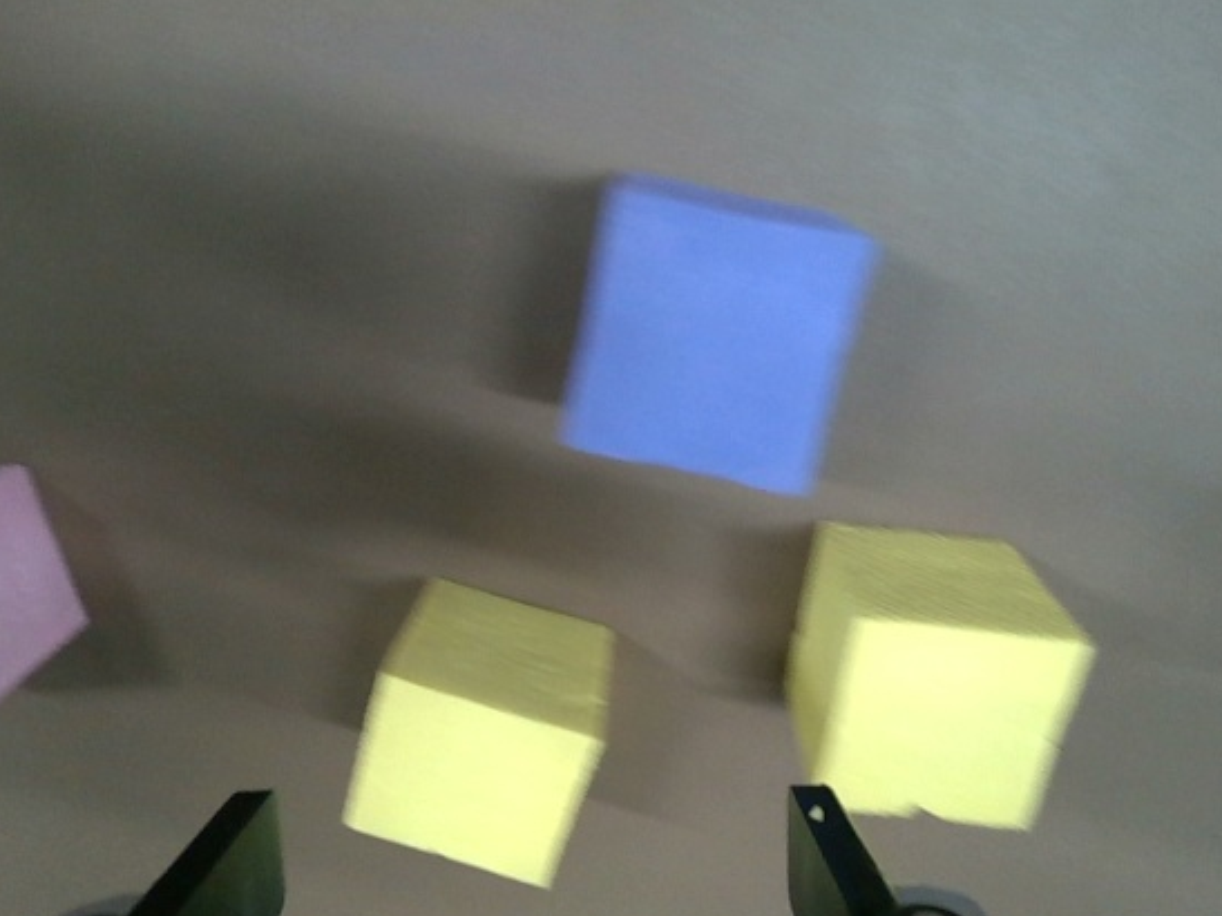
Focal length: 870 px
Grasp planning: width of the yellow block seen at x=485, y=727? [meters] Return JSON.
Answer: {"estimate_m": 0.067}
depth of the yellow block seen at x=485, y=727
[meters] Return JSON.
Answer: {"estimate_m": 0.245}
